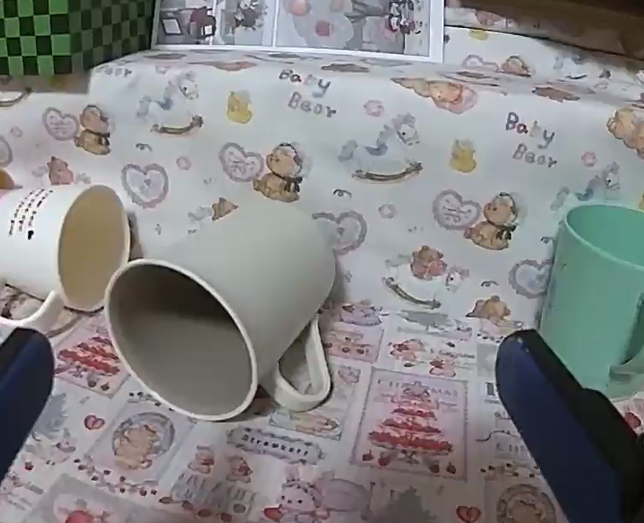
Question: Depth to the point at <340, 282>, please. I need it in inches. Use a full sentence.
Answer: Relative to the camera, the point at <340, 282> sits at a depth of 13.4 in.

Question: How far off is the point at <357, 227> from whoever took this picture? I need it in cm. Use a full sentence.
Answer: The point at <357, 227> has a depth from the camera of 32.0 cm.

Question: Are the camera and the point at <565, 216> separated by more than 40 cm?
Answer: no

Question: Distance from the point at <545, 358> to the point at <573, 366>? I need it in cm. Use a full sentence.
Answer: distance from the point at <573, 366> to the point at <545, 358> is roughly 20.1 cm

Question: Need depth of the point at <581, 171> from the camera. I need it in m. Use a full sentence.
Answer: In camera coordinates, the point at <581, 171> has a depth of 0.278 m.

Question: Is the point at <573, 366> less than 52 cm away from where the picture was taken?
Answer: yes

